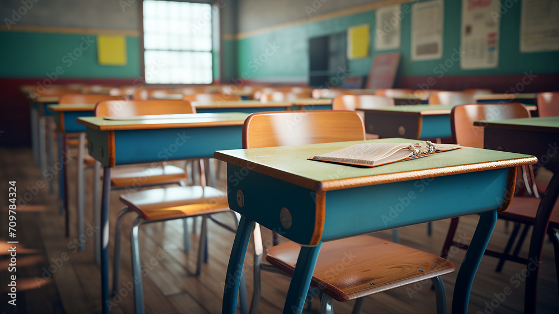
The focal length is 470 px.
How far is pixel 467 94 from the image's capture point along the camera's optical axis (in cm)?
391

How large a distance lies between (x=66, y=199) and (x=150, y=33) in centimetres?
820

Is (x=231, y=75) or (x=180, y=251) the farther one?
(x=231, y=75)

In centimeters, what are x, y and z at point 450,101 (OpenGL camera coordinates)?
(134, 44, -369)

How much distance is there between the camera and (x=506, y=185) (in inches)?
41.5

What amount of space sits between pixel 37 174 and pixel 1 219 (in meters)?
1.94

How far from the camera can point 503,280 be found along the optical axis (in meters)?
2.13

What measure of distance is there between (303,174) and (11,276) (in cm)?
201

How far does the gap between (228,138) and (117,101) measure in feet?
2.21

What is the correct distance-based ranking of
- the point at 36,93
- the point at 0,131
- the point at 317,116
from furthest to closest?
1. the point at 0,131
2. the point at 36,93
3. the point at 317,116

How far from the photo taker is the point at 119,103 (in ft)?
7.32

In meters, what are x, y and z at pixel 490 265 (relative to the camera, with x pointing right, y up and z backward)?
(1.03, -0.53, -2.30)

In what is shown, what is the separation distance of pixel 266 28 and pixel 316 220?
9.57m

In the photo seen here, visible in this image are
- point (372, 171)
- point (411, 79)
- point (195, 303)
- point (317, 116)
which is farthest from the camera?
point (411, 79)

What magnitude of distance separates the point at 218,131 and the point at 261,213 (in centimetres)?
96

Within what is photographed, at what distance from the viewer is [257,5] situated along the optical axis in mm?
10164

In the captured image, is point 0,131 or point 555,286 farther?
point 0,131

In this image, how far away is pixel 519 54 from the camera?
17.1 feet

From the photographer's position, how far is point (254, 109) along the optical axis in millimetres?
3299

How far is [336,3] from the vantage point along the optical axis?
7734 mm

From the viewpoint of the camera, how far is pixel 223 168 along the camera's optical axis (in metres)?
4.90

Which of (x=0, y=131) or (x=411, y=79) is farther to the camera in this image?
(x=0, y=131)

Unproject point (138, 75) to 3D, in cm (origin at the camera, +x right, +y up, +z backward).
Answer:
(-299, 173, -998)
